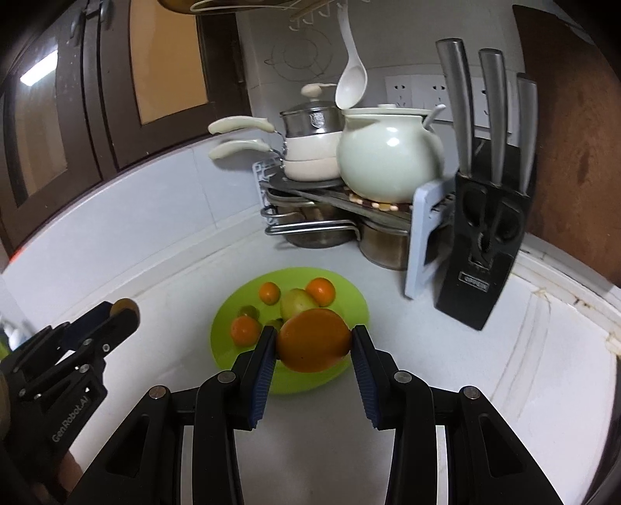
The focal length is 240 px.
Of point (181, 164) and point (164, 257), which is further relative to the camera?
point (164, 257)

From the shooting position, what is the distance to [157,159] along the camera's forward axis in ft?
1.276

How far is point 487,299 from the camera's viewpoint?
0.791ft

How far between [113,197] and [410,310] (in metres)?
0.580

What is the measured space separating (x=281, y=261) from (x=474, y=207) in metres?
0.354

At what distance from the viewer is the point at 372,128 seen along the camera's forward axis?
0.244 metres

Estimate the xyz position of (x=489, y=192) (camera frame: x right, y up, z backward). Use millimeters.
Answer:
(165, 70, -173)

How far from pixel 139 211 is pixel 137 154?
0.457 feet

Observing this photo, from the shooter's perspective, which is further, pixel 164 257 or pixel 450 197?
pixel 164 257

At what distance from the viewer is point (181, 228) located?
1.546ft

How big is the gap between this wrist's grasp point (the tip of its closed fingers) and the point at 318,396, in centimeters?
15.5

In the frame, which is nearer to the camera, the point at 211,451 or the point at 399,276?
the point at 211,451

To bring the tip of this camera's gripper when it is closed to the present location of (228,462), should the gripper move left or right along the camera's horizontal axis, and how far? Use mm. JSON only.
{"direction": "left", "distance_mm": 21}

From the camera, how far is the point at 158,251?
0.453 m

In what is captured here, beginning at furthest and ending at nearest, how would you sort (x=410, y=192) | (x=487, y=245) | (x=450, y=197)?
(x=450, y=197) → (x=410, y=192) → (x=487, y=245)

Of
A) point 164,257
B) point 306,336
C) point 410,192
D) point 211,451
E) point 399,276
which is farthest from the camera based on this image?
point 164,257

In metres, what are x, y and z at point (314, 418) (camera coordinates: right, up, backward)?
(0.000, -0.161, -0.219)

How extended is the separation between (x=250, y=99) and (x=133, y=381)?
65.3 cm

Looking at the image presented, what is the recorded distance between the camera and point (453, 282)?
0.277 m

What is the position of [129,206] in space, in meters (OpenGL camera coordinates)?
(-0.380, 0.125, -0.372)

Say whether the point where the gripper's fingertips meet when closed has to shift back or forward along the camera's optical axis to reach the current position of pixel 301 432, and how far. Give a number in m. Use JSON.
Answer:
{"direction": "forward", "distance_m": 0.077}

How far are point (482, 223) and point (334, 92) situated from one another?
0.354m

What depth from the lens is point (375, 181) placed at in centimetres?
28.0

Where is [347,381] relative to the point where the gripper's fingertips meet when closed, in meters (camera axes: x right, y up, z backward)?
(0.038, -0.095, -0.122)

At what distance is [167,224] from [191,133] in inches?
8.78

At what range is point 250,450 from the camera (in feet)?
0.627

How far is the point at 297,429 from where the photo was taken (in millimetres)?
210
